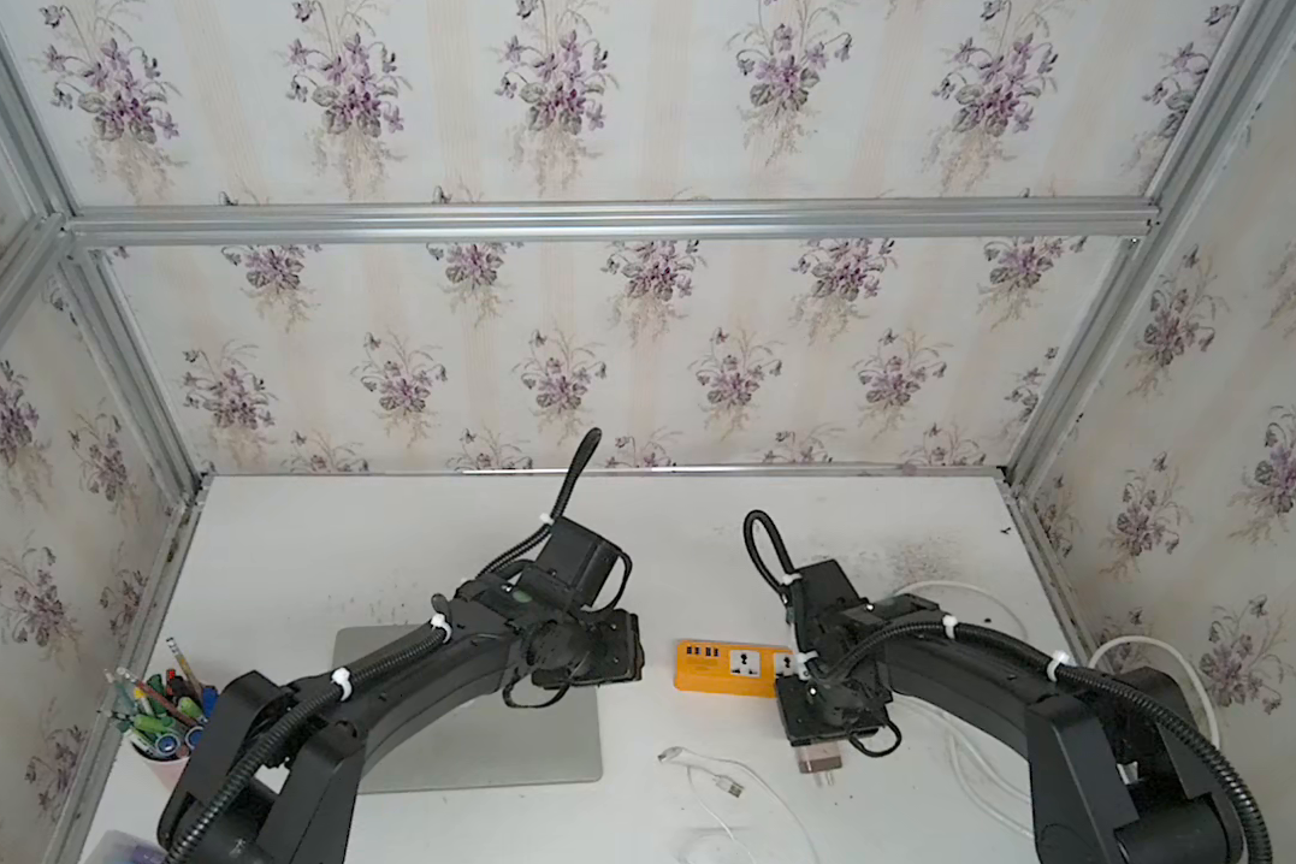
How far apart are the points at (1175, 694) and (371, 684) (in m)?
0.477
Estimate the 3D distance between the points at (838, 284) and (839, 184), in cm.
12.2
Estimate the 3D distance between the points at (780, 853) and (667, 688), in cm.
21.9
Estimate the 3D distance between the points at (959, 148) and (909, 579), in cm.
49.4
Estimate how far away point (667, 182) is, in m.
0.968
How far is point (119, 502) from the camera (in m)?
1.099
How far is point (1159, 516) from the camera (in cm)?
100.7
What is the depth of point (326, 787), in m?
0.473
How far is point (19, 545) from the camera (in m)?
0.912
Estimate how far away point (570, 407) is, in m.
1.188
